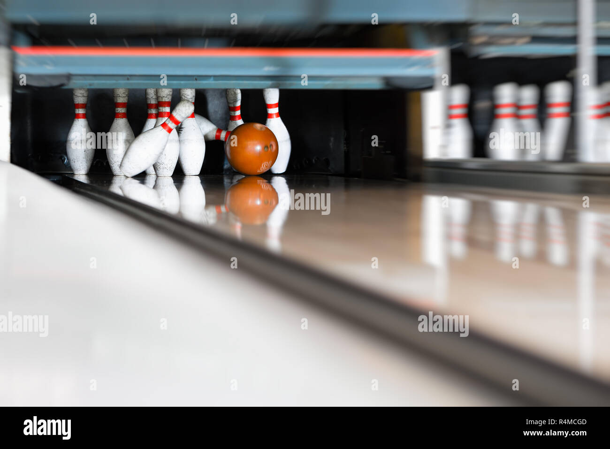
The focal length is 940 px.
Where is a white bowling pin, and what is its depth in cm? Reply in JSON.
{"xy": [150, 117], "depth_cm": 401.7}
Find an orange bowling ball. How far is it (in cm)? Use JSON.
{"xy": [251, 148], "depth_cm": 362.6}
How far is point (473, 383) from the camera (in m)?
1.540
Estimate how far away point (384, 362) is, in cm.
156.8
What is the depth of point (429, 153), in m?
3.208
